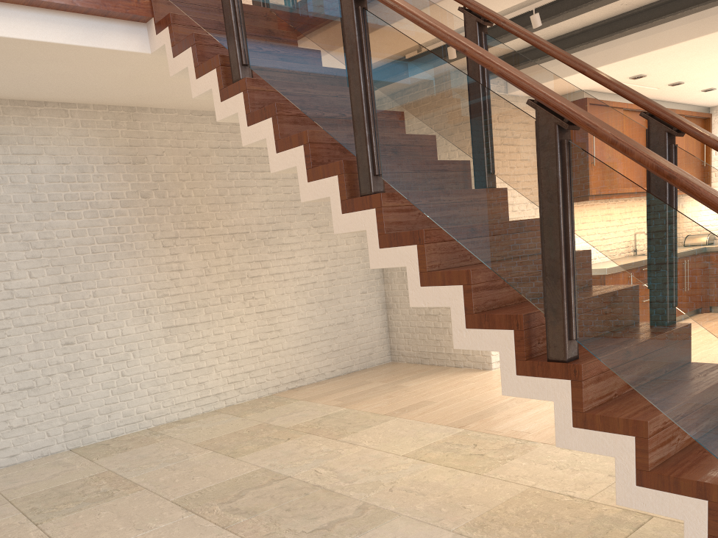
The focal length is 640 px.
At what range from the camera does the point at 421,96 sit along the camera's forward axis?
2948mm

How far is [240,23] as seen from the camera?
3.91 m

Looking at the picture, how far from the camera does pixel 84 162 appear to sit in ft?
18.7

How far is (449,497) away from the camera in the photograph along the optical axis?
347 cm

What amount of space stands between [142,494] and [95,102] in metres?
3.39

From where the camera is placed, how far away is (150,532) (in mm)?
3419

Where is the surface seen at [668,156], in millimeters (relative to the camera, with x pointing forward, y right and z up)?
(3027, 1397, 498)

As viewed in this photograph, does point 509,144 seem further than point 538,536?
No

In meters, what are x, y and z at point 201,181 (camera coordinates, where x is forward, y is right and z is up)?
(6.40, -1.51, 0.82)

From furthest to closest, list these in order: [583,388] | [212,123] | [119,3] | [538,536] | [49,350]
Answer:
[212,123], [49,350], [119,3], [538,536], [583,388]

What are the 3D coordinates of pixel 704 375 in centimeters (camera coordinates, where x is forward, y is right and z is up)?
(211, 116, -36)

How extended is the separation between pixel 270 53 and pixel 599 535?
301 centimetres

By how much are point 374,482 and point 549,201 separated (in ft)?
7.10

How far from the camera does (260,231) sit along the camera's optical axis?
6.81 metres

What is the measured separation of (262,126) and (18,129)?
2703mm

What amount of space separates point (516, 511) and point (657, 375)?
1.33 m

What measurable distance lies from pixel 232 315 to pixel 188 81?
7.25 ft

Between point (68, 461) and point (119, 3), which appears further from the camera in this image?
point (68, 461)

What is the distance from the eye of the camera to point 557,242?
246 centimetres

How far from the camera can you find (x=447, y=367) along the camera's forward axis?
7236mm

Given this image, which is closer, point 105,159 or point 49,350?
point 49,350

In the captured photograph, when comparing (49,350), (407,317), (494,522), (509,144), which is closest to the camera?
(509,144)

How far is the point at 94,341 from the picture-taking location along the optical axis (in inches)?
221
